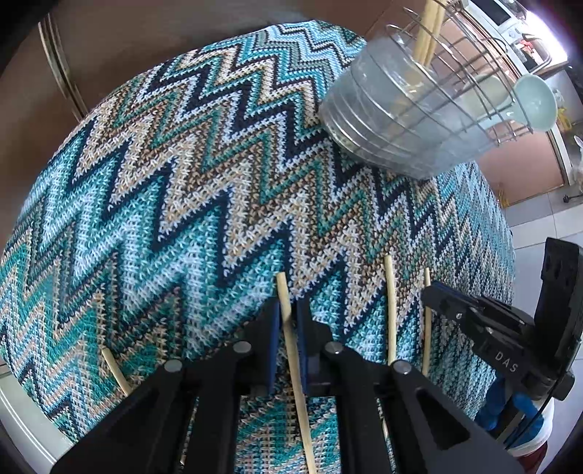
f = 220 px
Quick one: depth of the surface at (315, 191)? It's about 14.5 cm away.
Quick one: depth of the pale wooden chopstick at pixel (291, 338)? It's about 12.0 cm away.
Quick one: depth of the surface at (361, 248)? It's about 14.9 cm away.
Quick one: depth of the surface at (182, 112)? It's about 12.3 cm away.
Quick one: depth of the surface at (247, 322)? It's about 11.6 cm away.
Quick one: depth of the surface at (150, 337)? It's about 9.6 cm away.
